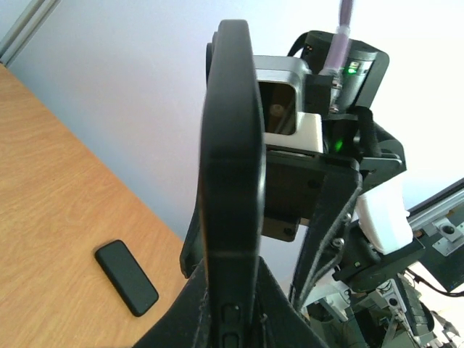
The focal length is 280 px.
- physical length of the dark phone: 14.7 centimeters.
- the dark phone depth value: 54.8 centimeters.
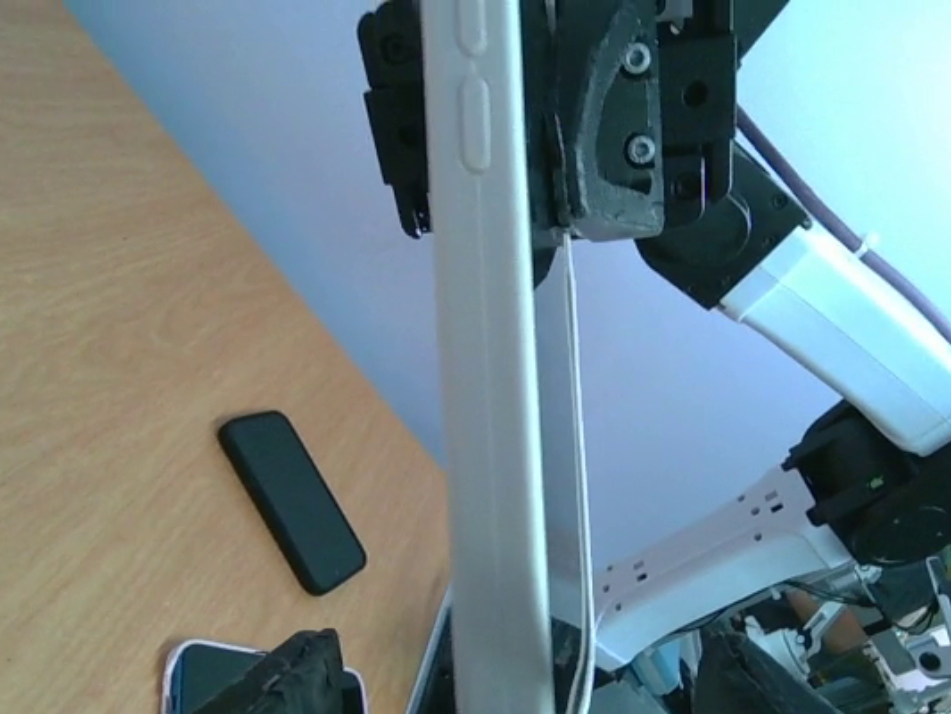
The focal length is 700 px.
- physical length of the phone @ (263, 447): 15.0 centimeters.
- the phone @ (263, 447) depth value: 54.1 centimeters.
